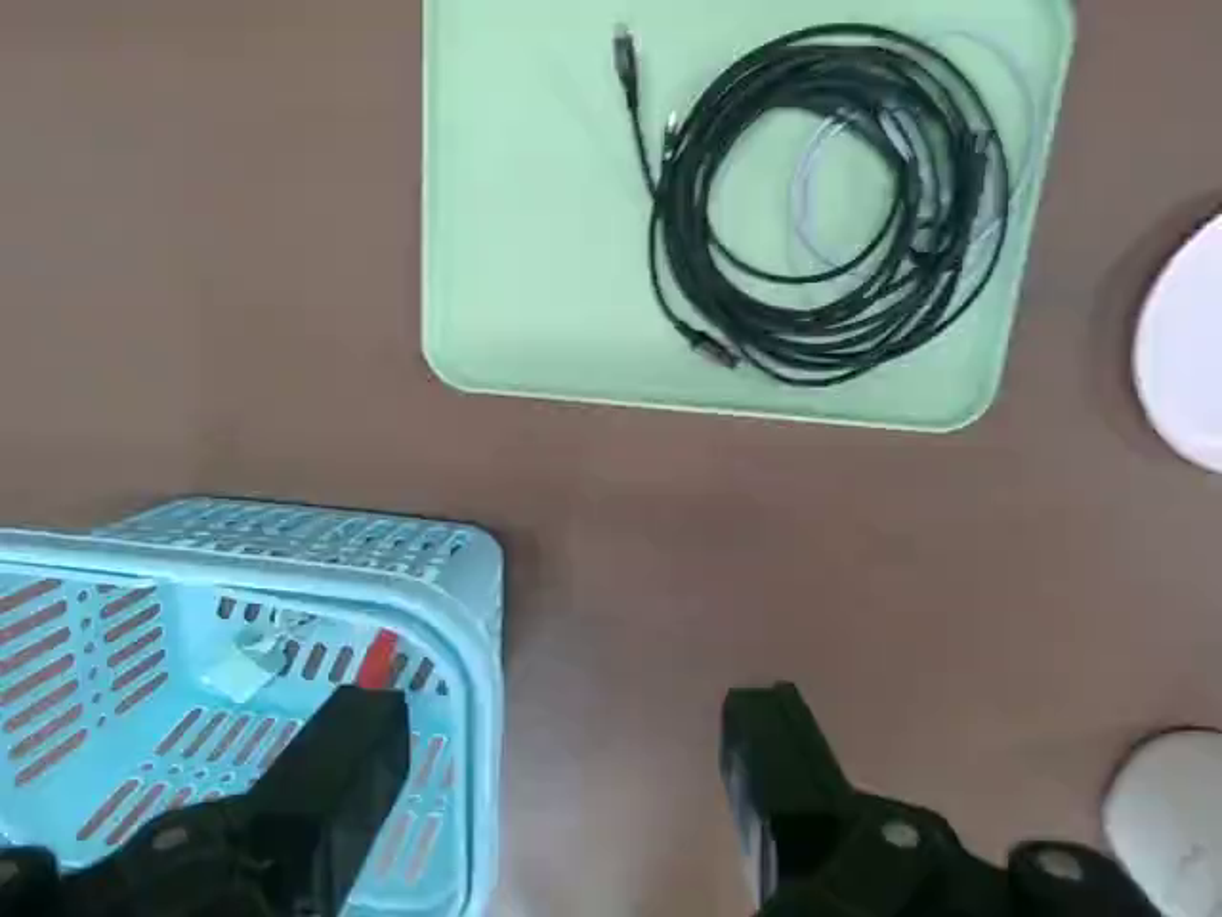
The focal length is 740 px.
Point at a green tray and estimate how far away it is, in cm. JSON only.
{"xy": [541, 310], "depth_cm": 49.1}
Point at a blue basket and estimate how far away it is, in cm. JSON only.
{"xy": [121, 616], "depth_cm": 51.6}
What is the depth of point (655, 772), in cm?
58.4
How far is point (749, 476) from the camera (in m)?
0.512
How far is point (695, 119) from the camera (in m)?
0.447
